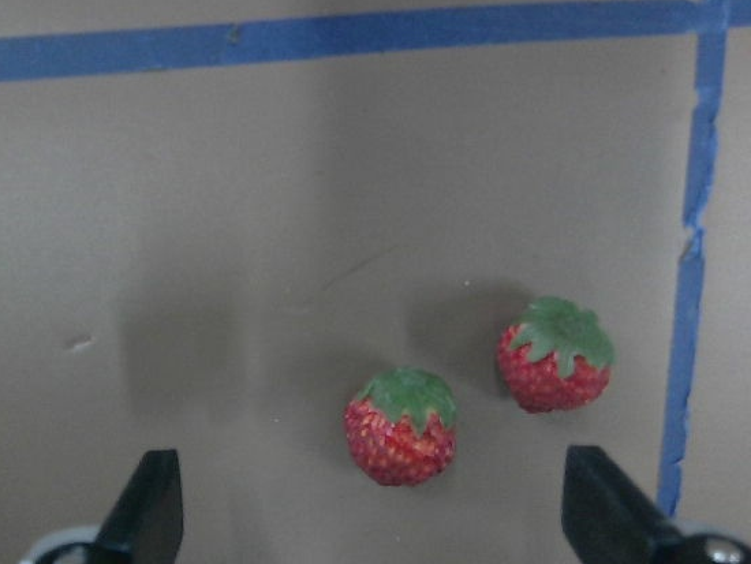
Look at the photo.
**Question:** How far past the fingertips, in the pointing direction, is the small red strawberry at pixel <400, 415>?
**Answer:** Approximately 15 mm.

